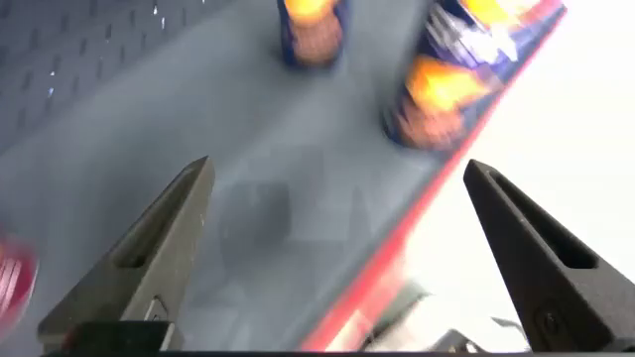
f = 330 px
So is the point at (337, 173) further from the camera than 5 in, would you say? yes
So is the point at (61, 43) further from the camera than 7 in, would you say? yes
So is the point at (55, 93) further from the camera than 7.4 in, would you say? yes
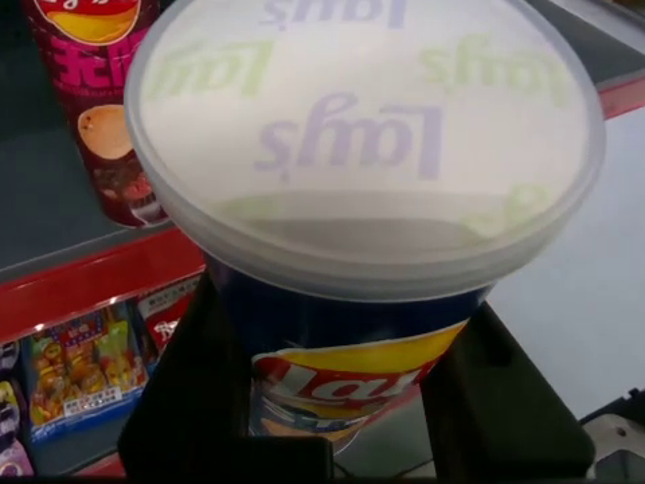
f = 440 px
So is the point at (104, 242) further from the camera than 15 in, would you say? no
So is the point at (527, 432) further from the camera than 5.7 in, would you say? no
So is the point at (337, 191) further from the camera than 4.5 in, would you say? no
